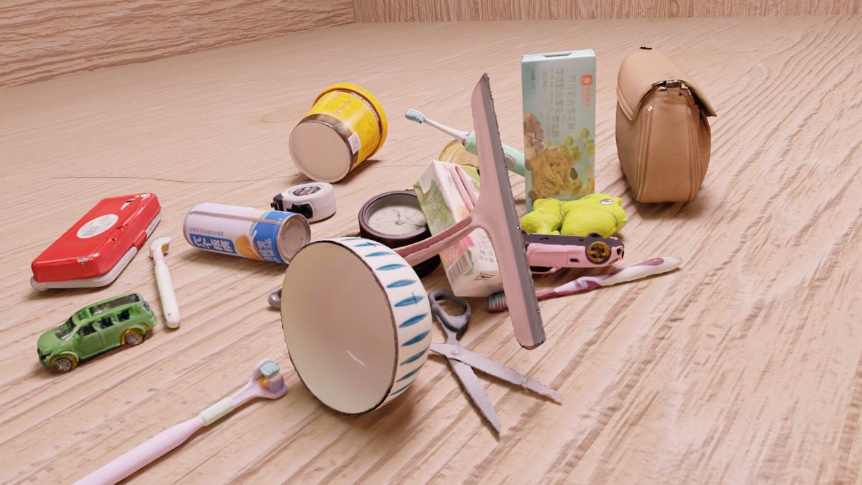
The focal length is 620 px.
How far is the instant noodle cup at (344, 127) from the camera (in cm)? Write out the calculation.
Endpoints: (374, 97), (300, 171)
Actual span ≈ 14.9 cm
Span in pixels = √((374 - 300)² + (171 - 97)²) = 105 px
Distance from the camera = focal length × actual span / span in pixels = 620 × 14.9 / 105 = 88.0 cm
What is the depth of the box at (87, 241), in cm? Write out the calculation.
Endpoints: (42, 290), (153, 193)
Actual span ≈ 16.6 cm
Span in pixels = √((153 - 42)² + (290 - 193)²) = 147 px
Distance from the camera = focal length × actual span / span in pixels = 620 × 16.6 / 147 = 70.0 cm
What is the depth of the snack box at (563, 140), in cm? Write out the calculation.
Endpoints: (559, 52), (559, 199)
Actual span ≈ 15.8 cm
Span in pixels = 199 - 52 = 147 px
Distance from the camera = focal length × actual span / span in pixels = 620 × 15.8 / 147 = 66.6 cm
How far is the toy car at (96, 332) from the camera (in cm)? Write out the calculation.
Endpoints: (37, 354), (152, 310)
Actual span ≈ 10.2 cm
Span in pixels = √((152 - 37)² + (354 - 310)²) = 123 px
Distance from the camera = focal length × actual span / span in pixels = 620 × 10.2 / 123 = 51.4 cm
